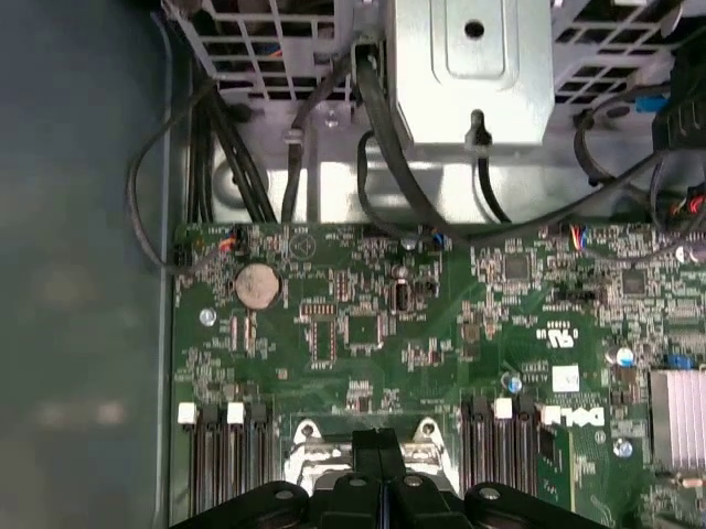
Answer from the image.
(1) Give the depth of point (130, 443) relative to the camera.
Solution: 16.6 centimeters
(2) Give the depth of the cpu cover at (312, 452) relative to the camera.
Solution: 19.2 centimeters
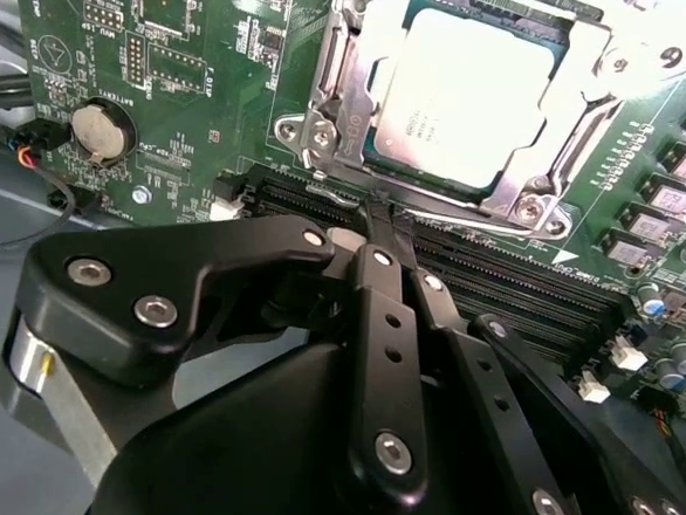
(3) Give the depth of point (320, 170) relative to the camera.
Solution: 15.6 centimeters
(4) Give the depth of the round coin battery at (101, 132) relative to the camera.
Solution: 16.3 centimeters
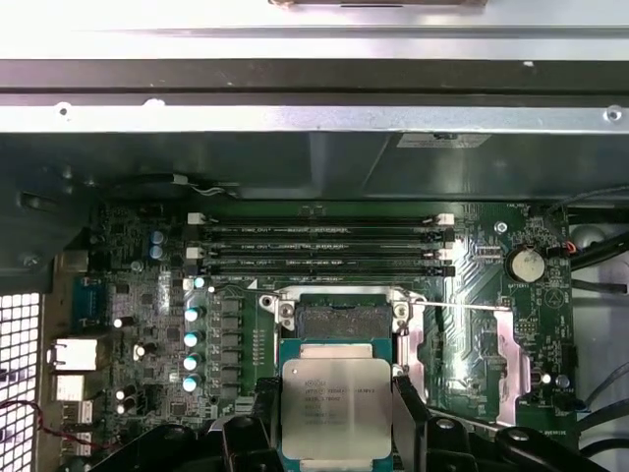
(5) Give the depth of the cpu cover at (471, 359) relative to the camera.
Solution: 23.8 centimeters
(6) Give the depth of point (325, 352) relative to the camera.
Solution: 15.5 centimeters
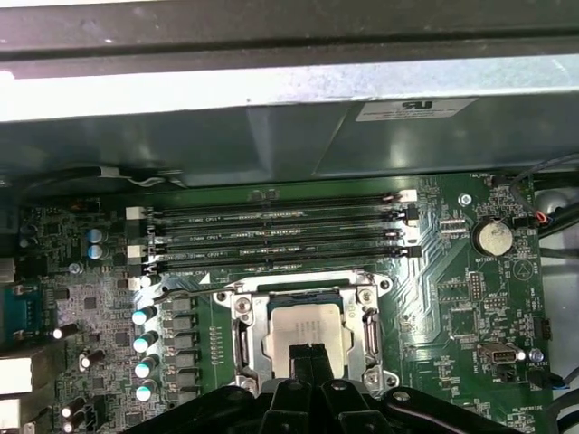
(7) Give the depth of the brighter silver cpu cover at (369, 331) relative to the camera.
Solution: 20.1 centimeters
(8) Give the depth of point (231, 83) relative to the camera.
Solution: 6.0 centimeters
